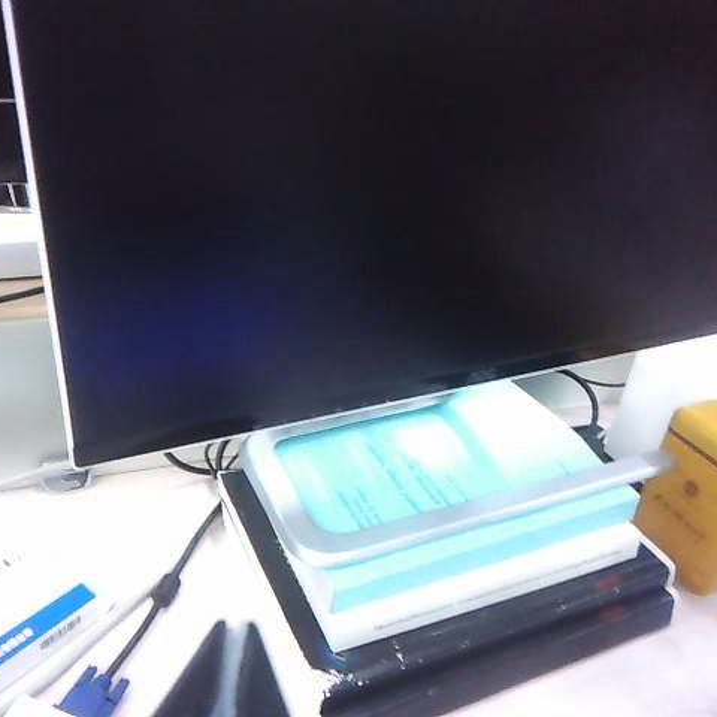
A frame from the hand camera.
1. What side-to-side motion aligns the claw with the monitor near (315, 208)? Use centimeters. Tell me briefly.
Probably 1.4 cm right.
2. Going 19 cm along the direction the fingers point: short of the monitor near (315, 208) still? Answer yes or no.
yes
